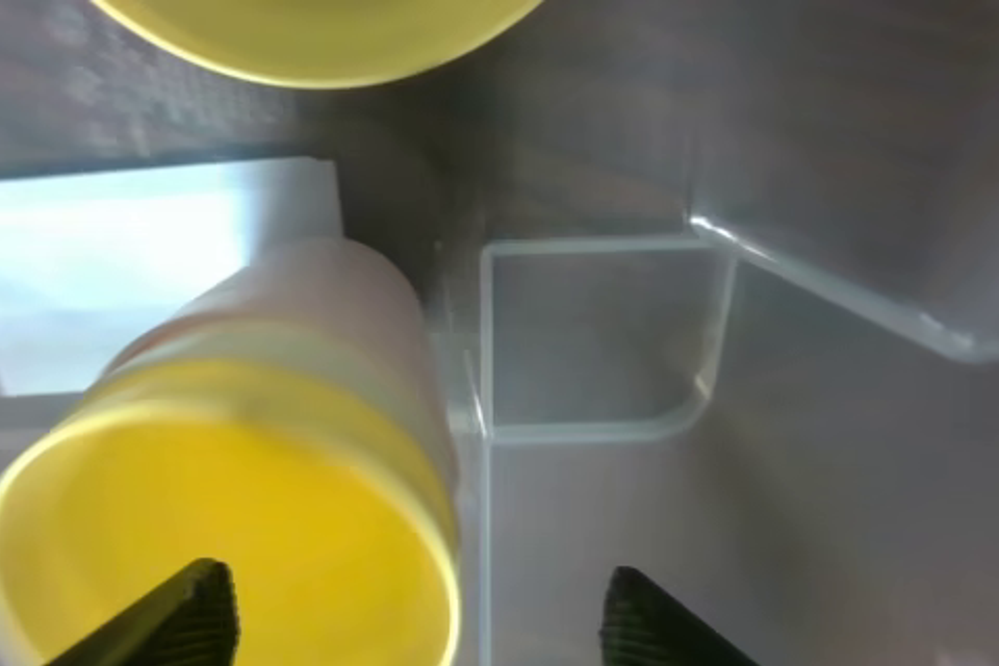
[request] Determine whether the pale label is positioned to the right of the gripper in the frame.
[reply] no
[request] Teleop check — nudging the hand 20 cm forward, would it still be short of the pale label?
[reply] no
